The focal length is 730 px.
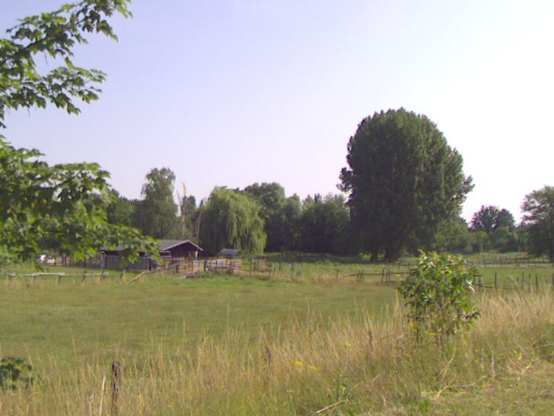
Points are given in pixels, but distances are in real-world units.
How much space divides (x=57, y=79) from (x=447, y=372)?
5876 millimetres

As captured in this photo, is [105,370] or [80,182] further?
[105,370]

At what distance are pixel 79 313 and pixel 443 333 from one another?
27400 millimetres

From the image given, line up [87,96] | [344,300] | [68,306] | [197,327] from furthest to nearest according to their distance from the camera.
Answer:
1. [344,300]
2. [68,306]
3. [197,327]
4. [87,96]

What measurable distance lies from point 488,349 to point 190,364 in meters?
9.82

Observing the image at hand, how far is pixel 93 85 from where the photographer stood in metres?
5.78

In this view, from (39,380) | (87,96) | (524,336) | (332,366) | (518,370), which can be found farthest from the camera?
(39,380)

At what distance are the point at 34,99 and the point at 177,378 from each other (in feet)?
39.3

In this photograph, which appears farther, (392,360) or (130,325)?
(130,325)

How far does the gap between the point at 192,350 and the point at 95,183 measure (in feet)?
58.2

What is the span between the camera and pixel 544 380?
9848 mm

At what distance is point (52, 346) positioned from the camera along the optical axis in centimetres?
2344

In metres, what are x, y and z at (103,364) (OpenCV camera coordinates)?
(-4.61, 4.04, 19.02)

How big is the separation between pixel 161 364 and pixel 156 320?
45.4ft

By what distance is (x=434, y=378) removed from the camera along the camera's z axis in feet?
30.1

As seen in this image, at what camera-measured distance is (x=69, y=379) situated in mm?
16168

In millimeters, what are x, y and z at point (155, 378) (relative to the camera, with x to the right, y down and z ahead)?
(-2812, 3834, 16813)

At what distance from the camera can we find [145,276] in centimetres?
7200

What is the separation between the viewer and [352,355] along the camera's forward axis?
8153mm

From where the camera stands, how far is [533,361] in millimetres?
11495

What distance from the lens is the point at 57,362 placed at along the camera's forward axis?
19438 millimetres

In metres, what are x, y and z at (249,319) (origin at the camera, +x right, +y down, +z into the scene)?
(-1.32, 4.88, 33.98)

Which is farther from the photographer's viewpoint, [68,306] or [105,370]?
[68,306]
